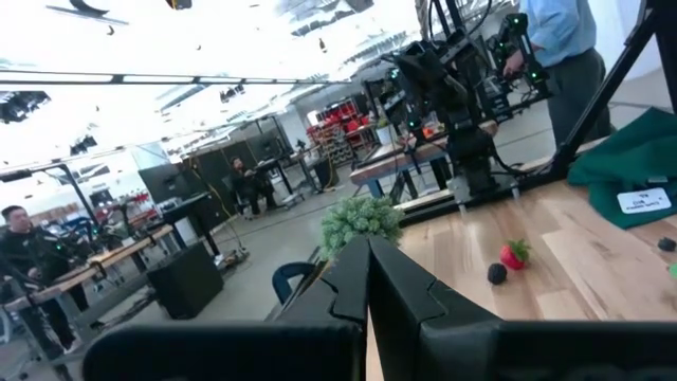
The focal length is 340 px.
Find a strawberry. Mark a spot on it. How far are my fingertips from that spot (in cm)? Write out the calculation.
Where the fingertips would meet: pixel (372, 253), depth ≈ 11.0 cm
Strawberry: pixel (515, 249), depth ≈ 44.6 cm
Forward = object depth - fingertip depth = 44.6 - 11.0 = 33.6 cm
Right of the fingertips ≈ 21.8 cm
Down from the fingertips ≈ 5.4 cm
Straight-line distance = sqrt(forward^2 + right^2 + down^2) = sqrt(33.6^2 + 21.8^2 + 5.4^2) = 40.4 cm
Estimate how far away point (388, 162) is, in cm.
181.5
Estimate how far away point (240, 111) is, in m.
5.614
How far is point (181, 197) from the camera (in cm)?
471.8
